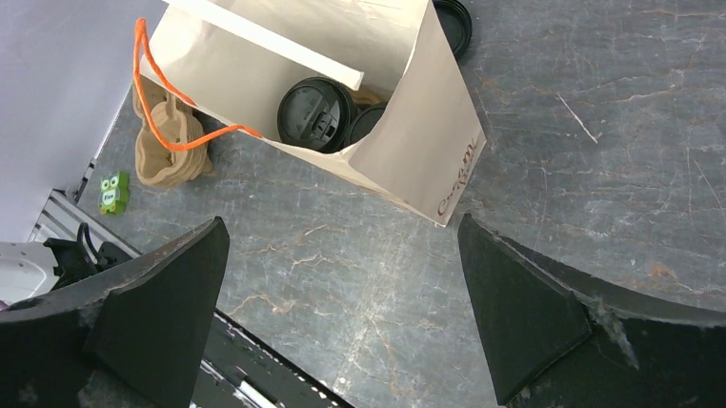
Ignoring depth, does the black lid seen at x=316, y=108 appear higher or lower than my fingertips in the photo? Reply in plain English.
In the photo, the black lid seen at x=316, y=108 appears higher than the fingertips.

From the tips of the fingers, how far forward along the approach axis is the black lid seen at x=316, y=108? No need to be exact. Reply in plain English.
The axial distance from the jaws to the black lid seen at x=316, y=108 is 25 cm.

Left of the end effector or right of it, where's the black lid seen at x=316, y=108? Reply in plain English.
To bring the tool in line with the black lid seen at x=316, y=108, nudge it left.

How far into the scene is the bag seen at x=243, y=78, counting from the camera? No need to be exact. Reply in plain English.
The distance between the lens and the bag seen at x=243, y=78 is 41 cm.

